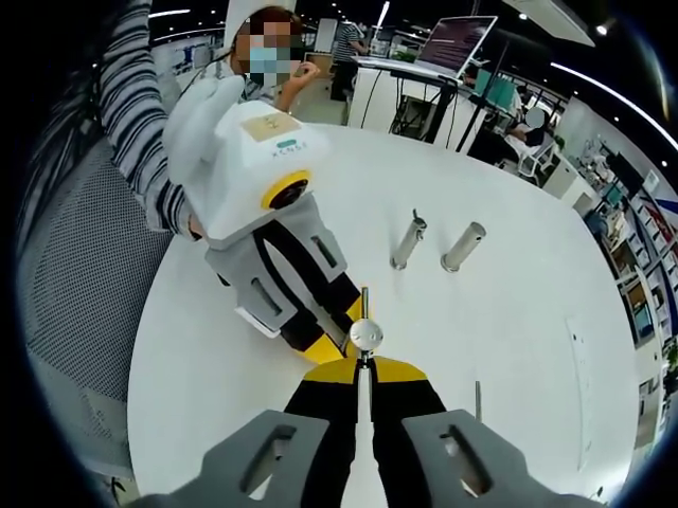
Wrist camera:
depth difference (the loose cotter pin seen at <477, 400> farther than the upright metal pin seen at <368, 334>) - 1.3 inches
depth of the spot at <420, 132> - 83.3 inches
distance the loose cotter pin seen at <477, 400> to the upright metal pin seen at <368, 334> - 5.7 inches
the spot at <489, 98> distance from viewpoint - 40.9 inches
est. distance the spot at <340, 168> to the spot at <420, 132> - 91.1 inches
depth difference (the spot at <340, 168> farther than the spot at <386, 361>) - 8.5 inches
